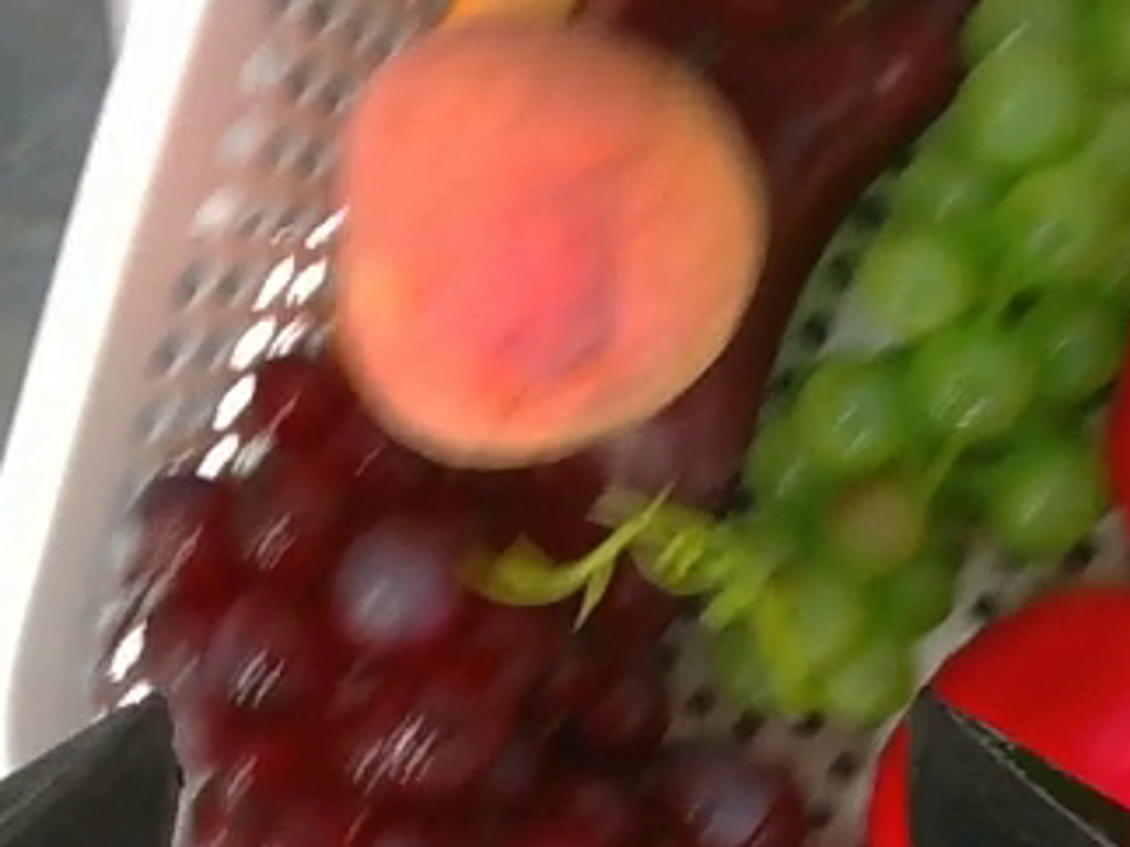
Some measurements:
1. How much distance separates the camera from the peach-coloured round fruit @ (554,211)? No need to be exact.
About 7 in.
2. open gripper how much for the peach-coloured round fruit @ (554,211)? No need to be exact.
The peach-coloured round fruit @ (554,211): about 2 in.
